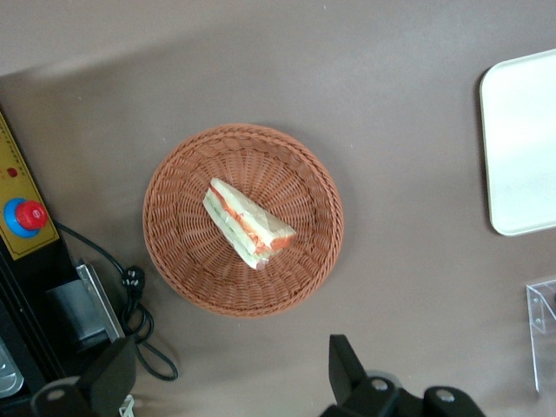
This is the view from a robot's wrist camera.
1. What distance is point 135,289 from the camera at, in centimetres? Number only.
51.9
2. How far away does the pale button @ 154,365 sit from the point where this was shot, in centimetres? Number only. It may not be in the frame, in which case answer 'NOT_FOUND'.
NOT_FOUND
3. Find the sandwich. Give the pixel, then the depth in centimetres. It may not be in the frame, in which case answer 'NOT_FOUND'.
248,224, 44.8 cm
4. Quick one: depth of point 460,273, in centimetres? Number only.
55.9
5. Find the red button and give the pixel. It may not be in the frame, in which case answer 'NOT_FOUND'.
26,217
